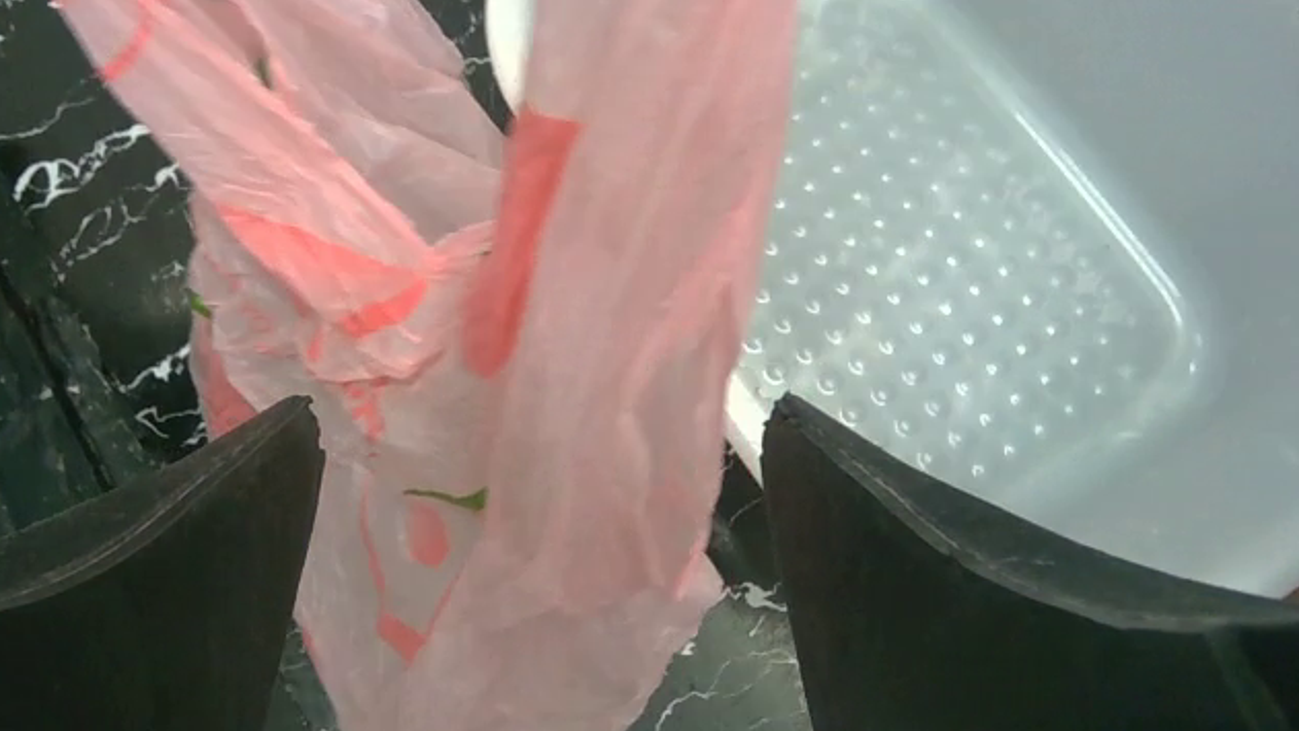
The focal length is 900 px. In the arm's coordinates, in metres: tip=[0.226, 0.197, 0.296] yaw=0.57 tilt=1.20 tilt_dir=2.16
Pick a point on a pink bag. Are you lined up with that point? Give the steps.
Pink bag: pixel (540, 334)
Spot straight below the gripper: (545, 429)
Gap right in the picture ≈ 0.000 m
Gap up in the picture ≈ 0.014 m
Picture right, in the arm's axes = (cos(yaw), sin(yaw)) = (cos(0.57), sin(0.57)) = (0.842, 0.540)
Picture up, in the arm's axes = (-sin(yaw), cos(yaw)) = (-0.540, 0.842)
Move = gap right · picture right + gap up · picture up = 0.000 · (0.842, 0.540) + 0.014 · (-0.540, 0.842) = (-0.008, 0.012) m
Goal = tip + move = (0.226, 0.197) + (-0.008, 0.012) = (0.218, 0.209) m
Length of the move = √((-0.008)² + 0.012²) = 0.014 m
Lined up (within 0.02 m)? 0.014 < 0.02, so yes
